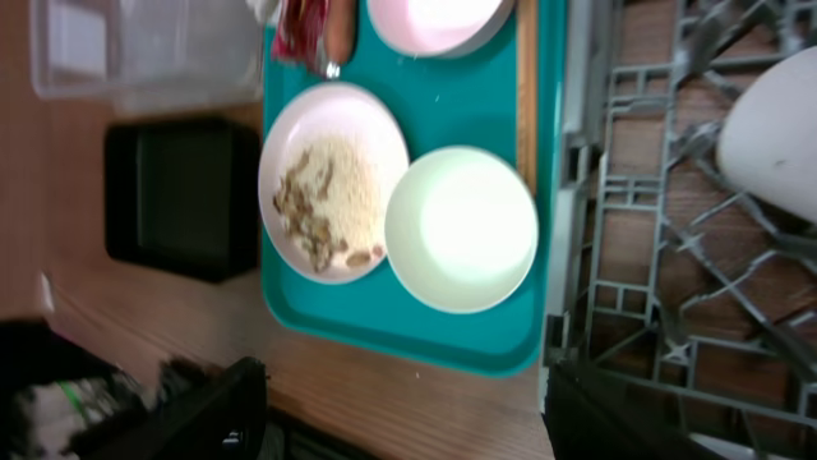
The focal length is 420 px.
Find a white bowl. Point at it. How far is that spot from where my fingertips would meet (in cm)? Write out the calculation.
Where the fingertips would meet: at (403, 380), depth ~ 9.5 cm
White bowl: at (461, 230), depth ~ 33.6 cm
Ahead = object depth - fingertip depth = 33.6 - 9.5 = 24.1 cm
Right of the fingertips ~ 4.6 cm
Down from the fingertips ~ -3.3 cm
Distance = sqrt(ahead**2 + right**2 + down**2) = sqrt(24.1**2 + 4.6**2 + (-3.3)**2) = 24.8 cm
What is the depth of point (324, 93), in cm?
38.6
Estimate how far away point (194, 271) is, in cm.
52.9
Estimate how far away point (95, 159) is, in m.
0.657
